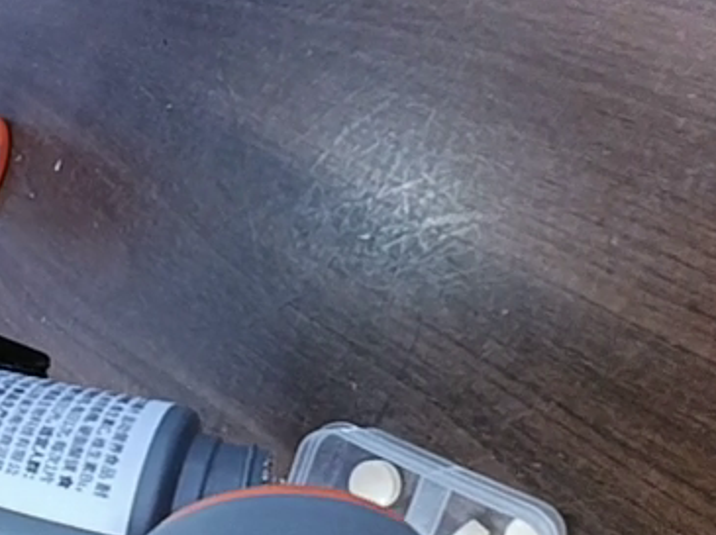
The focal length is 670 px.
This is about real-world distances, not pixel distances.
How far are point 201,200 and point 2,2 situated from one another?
9.62 inches

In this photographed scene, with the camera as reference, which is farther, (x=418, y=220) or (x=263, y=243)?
(x=263, y=243)

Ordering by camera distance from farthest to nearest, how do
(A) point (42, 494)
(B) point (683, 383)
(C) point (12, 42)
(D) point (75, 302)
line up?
(C) point (12, 42) > (D) point (75, 302) > (B) point (683, 383) > (A) point (42, 494)

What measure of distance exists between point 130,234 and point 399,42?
11.7cm

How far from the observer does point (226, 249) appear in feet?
0.66

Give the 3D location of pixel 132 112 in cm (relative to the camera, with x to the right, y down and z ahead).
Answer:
(-8.6, -6.0, 24.0)

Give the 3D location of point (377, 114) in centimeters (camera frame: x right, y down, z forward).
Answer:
(0.6, -4.2, 18.1)

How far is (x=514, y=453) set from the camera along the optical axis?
5.73 inches

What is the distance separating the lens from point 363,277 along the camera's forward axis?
17.5cm

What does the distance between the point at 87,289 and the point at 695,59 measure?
215 mm

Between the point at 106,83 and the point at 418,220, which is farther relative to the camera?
the point at 106,83

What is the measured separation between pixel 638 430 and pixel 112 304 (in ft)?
0.58

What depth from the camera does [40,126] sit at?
0.914ft

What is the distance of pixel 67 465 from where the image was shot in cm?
9.8

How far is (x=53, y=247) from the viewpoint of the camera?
253mm

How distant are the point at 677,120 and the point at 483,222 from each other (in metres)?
0.05

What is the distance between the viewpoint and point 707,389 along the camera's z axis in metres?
0.13

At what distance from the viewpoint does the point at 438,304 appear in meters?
0.16

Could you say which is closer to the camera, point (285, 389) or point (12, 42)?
point (285, 389)

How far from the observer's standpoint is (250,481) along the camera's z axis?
0.11 m

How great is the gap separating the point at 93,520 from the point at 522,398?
96mm

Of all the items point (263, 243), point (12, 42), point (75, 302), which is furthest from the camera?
point (12, 42)

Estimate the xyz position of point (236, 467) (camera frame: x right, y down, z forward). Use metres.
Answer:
(-0.020, 0.035, 0.110)
